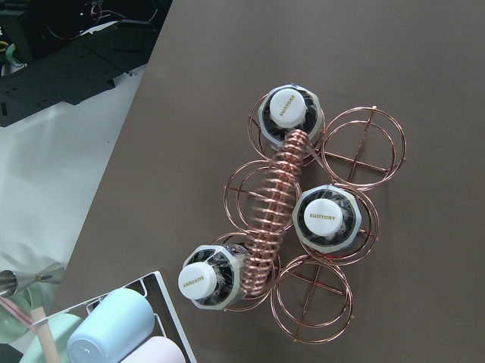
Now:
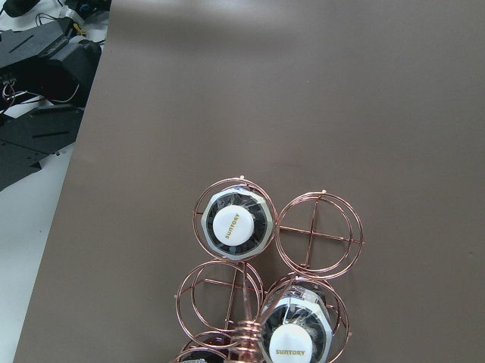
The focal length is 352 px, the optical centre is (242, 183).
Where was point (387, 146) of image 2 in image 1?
[445, 86]
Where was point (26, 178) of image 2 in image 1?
[101, 94]
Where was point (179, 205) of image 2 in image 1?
[235, 122]
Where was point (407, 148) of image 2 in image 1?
[465, 90]
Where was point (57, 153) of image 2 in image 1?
[130, 74]
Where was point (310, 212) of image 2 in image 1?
[357, 143]
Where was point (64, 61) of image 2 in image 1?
out of view
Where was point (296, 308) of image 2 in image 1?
[333, 193]
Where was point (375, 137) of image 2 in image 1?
[434, 76]
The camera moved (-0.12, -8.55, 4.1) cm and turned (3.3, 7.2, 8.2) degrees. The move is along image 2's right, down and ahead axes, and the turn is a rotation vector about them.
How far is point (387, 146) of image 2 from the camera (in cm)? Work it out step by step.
Match in image 1: (445, 86)
Lens distortion: small
With the camera's turn undone = (445, 86) rotated by (-3.3, -7.2, -8.2) degrees = (374, 90)
Disparity in y = 90 - 146 = -56 px
Pixels from centre = 90 - 183 = -93 px
Depth = (focal length * move down - pixels from centre * move ahead) / disparity = (352 * (-8.55) - (-93) * 4.1) / (-56) = (-3009.6 - (-381.3)) / (-56) = -2628.3 / (-56) = 46.9 cm
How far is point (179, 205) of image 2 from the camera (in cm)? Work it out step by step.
Match in image 1: (235, 122)
Lens distortion: small
With the camera's turn undone = (235, 122) rotated by (-3.3, -7.2, -8.2) degrees = (184, 147)
Disparity in y = 147 - 205 = -58 px
Pixels from centre = 147 - 183 = -36 px
Depth = (focal length * move down - pixels from centre * move ahead) / disparity = (352 * (-8.55) - (-36) * 4.1) / (-58) = (-3009.6 - (-147.6)) / (-58) = -2862 / (-58) = 49.3 cm
